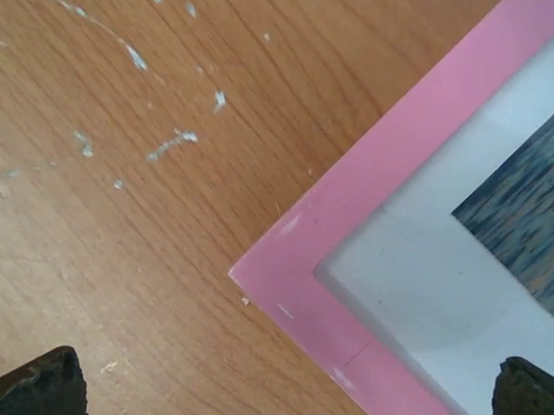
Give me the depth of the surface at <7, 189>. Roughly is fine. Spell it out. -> seventeen centimetres
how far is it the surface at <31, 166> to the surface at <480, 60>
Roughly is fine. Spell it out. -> sixteen centimetres
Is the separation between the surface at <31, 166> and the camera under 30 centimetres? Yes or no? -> yes
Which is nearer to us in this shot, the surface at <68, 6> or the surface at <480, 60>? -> the surface at <480, 60>
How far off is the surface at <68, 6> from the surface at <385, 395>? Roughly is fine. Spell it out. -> eighteen centimetres
